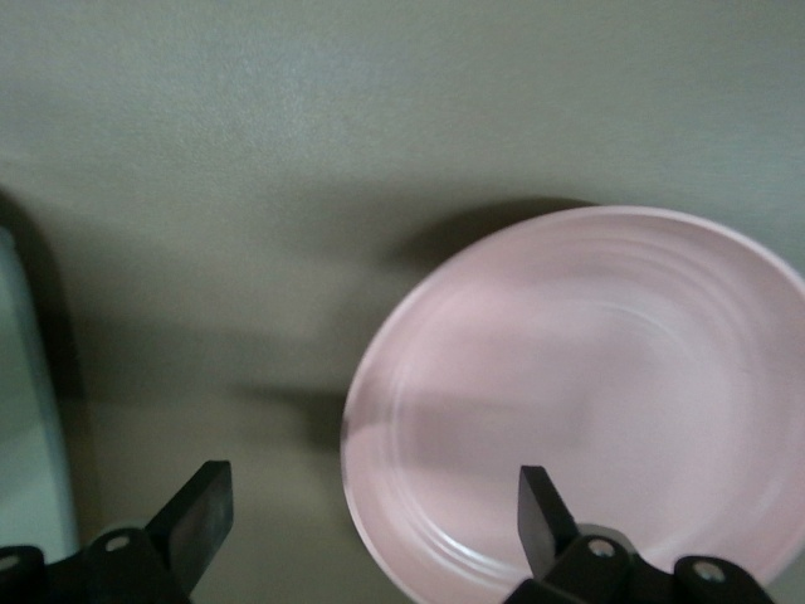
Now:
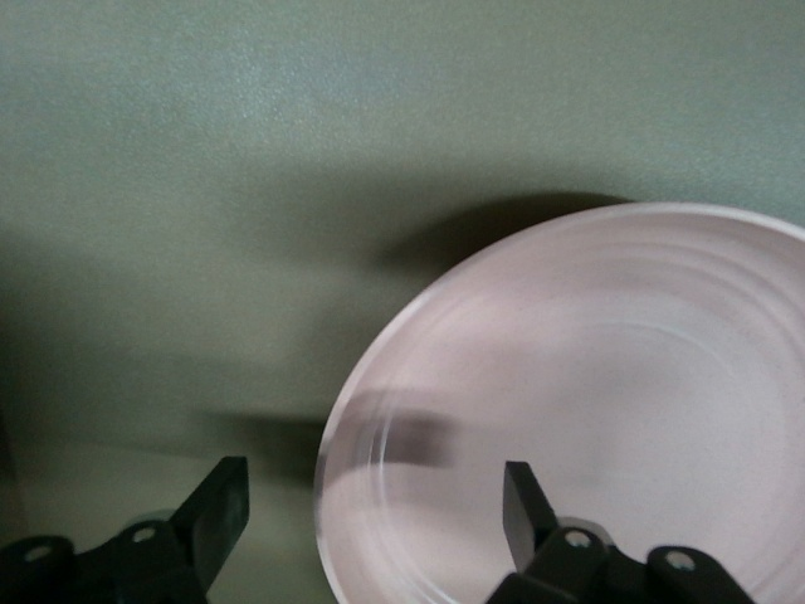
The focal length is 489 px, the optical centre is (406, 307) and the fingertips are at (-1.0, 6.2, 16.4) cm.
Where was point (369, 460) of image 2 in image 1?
[385, 428]
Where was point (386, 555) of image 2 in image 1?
[405, 511]
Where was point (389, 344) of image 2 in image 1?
[396, 327]
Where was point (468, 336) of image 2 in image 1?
[465, 318]
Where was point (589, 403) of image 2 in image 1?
[568, 374]
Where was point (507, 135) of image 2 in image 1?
[498, 152]
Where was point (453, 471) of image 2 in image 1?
[456, 437]
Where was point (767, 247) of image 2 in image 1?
[707, 243]
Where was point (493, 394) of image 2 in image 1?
[488, 369]
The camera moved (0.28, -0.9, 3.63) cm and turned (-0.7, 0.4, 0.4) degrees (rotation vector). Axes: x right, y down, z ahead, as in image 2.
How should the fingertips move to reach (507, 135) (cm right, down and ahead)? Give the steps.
Same point in image 1: (498, 152)
Lens distortion: small
With the camera's turn undone = (498, 152) rotated by (0.7, -0.4, -0.4) degrees = (494, 145)
Disparity in x = 494 - 507 = -13 px
Pixels from centre = 494 - 406 = 88 px
Depth = (focal length * move right - pixels from centre * move ahead) / disparity = (489 * 0.28 - 88 * 3.63) / (-13) = (136.92 - 319.44) / (-13) = -182.52 / (-13) = 14.0 cm
Right of the camera = (x - centre x) * depth / focal length = (507 - 406) * 14.0 / 489 = 2.9 cm
Down from the camera = (y - centre y) * depth / focal length = (135 - 307) * 14.0 / 489 = -4.9 cm
Offset = (right, down, depth) - fingertips = (2.9, -4.9, 14.0) - (-1.0, 6.2, 16.4) = (3.9, -11.1, -2.4) cm
Is that point where the fingertips would close? no
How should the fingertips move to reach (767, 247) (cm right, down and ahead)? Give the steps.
Same point in image 1: (707, 243)
Lens distortion: small
With the camera's turn undone = (707, 243) rotated by (0.7, -0.4, -0.4) degrees = (702, 235)
Disparity in x = 702 - 767 = -65 px
Pixels from centre = 702 - 406 = 296 px
Depth = (focal length * move right - pixels from centre * move ahead) / disparity = (489 * 0.28 - 296 * 3.63) / (-65) = (136.92 - 1074.48) / (-65) = -937.56 / (-65) = 14.4 cm
Right of the camera ≈ 10.8 cm
Down from the camera ≈ -1.8 cm
Offset = (right, down, depth) - fingertips = (10.8, -1.8, 14.4) - (-1.0, 6.2, 16.4) = (11.8, -8.0, -2.0) cm
Is that point where the fingertips would close? no
